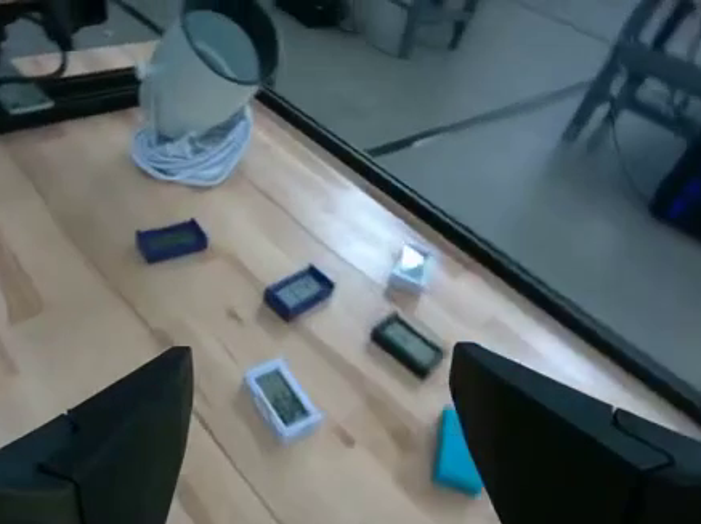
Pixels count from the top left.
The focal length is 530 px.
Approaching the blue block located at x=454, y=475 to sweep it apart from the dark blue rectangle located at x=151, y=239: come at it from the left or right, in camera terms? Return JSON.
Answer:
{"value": "left"}
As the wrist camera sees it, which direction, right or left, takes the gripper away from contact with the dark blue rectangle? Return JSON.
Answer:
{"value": "right"}
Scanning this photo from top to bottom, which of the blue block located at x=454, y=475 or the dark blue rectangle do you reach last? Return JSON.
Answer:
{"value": "the blue block"}
